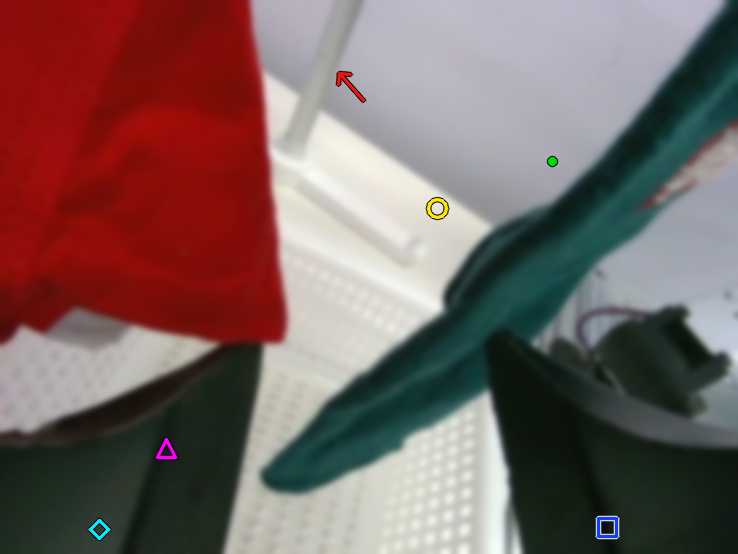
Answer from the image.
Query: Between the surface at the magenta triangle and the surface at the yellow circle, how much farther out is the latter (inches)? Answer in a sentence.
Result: It's 21.7 in deeper.
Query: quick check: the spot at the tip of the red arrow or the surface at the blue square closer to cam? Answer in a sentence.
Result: The surface at the blue square is the nearer one.
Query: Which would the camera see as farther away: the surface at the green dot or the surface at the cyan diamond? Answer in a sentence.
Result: I'd go with the surface at the green dot.
